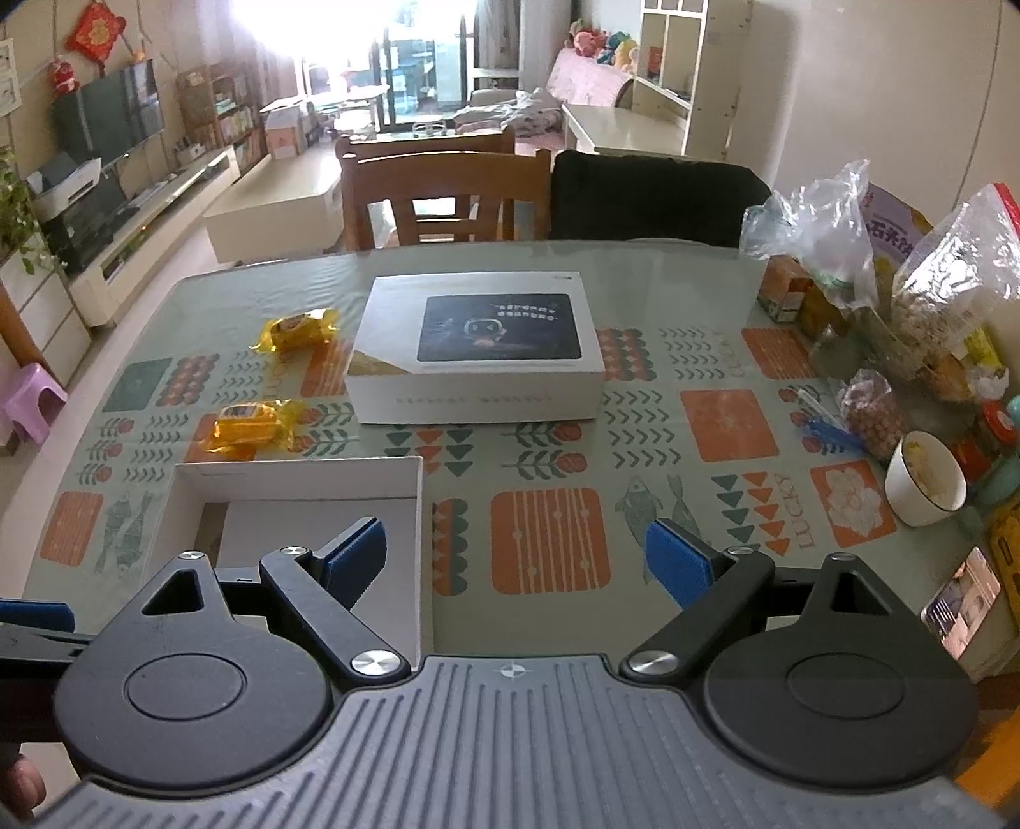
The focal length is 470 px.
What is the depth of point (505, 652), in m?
0.34
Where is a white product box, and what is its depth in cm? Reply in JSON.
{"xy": [444, 346], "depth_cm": 46.1}
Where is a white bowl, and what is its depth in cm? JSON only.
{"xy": [908, 499], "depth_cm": 37.2}
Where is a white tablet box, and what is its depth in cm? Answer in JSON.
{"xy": [256, 507], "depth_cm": 40.1}
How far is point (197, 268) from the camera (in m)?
2.18
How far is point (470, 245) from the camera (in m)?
0.74
